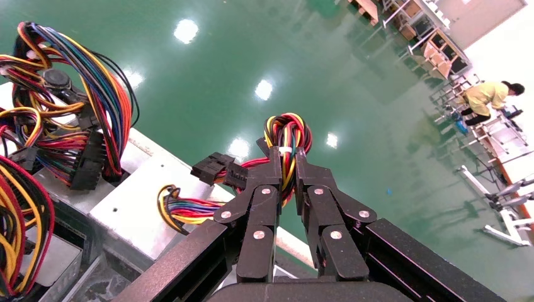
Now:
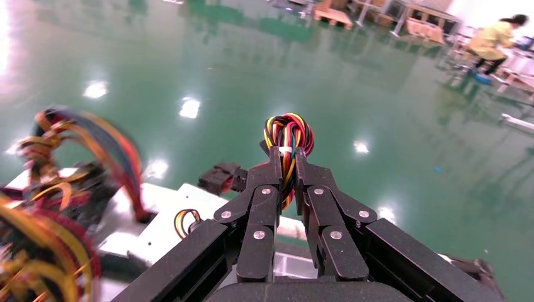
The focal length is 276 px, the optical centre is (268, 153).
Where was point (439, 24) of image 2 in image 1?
[452, 60]
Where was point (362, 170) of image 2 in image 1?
[324, 165]
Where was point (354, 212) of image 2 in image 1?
on the gripper
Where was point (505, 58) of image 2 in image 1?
[488, 117]
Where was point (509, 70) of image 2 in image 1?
[485, 129]
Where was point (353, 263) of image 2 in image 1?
on the gripper
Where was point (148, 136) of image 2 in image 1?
[131, 43]
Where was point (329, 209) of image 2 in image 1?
on the gripper
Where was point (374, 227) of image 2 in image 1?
on the gripper
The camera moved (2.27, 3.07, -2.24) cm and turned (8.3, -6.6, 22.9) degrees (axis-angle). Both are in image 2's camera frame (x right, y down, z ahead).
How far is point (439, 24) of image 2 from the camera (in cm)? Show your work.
In image 1: (452, 60)
Lens distortion: small
Without the rotation = (452, 60) rotated by (-8.3, 6.6, -22.9) degrees = (443, 26)
Disparity in x = 443 - 439 = 4 px, too small to triangulate
Depth ≈ 529.3 cm
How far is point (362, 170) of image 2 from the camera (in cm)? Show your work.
In image 1: (324, 165)
Lens distortion: small
Without the rotation = (324, 165) rotated by (-8.3, 6.6, -22.9) degrees = (366, 175)
Disparity in y = 175 - 170 = 5 px, too small to triangulate
Depth ≈ 195.8 cm
